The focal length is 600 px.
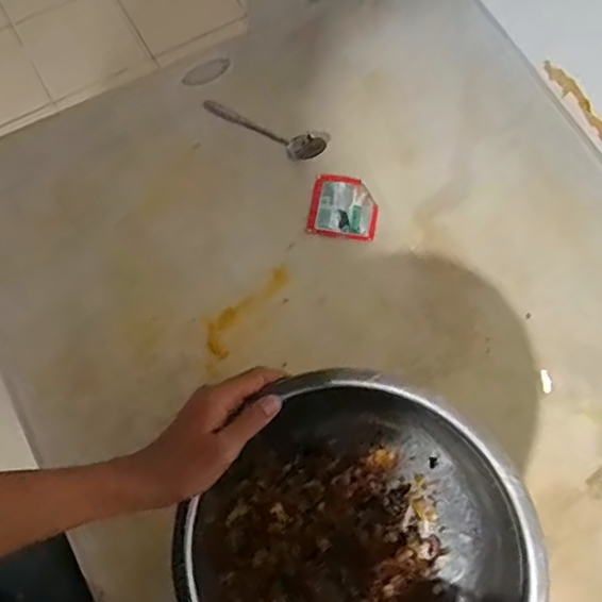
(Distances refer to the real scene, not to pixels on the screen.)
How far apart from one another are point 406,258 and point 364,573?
0.35 m

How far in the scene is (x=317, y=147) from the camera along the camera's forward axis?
71.6 cm

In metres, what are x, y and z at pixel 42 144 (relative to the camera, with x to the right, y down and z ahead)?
(-0.315, -0.191, 0.724)

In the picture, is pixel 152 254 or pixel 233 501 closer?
pixel 233 501

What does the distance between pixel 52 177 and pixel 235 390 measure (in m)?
0.41

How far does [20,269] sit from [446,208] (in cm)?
50.8

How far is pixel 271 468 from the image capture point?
547 mm

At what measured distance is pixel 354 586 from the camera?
51.6 cm

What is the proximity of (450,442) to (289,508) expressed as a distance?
15.8 centimetres

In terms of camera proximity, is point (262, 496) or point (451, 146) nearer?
point (262, 496)

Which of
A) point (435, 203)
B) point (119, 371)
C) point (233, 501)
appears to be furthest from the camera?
point (435, 203)

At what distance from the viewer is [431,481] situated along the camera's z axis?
0.54m

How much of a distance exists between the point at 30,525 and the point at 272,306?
0.34 meters

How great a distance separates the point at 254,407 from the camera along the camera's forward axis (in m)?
0.48

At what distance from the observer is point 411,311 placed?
69.0 cm

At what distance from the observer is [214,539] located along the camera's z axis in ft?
1.71

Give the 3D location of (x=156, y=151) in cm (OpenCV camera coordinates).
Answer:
(-17.6, -18.2, 72.6)

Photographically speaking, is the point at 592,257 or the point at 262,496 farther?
the point at 592,257

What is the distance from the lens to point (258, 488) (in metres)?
0.54

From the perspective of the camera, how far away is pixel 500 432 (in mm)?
641

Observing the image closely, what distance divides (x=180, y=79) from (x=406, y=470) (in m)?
0.55

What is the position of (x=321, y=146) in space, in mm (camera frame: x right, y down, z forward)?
(25, -186, 715)

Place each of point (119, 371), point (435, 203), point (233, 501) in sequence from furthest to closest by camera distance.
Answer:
point (435, 203) > point (119, 371) > point (233, 501)
